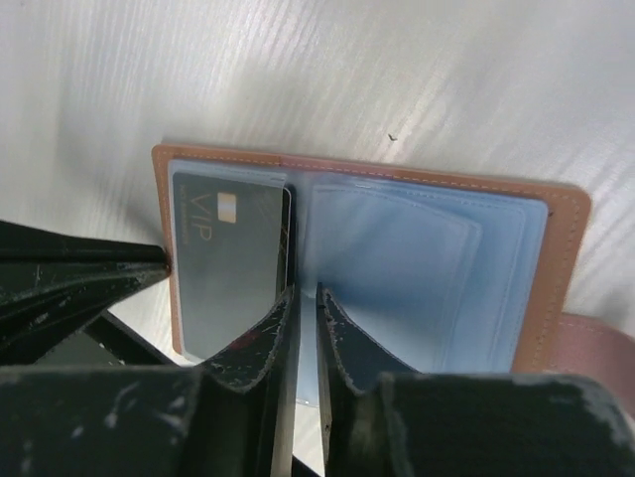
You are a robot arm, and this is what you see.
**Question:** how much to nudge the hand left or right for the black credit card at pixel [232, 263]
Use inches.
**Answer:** left by 1.2in

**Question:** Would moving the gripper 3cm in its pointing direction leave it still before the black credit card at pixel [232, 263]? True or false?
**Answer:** false

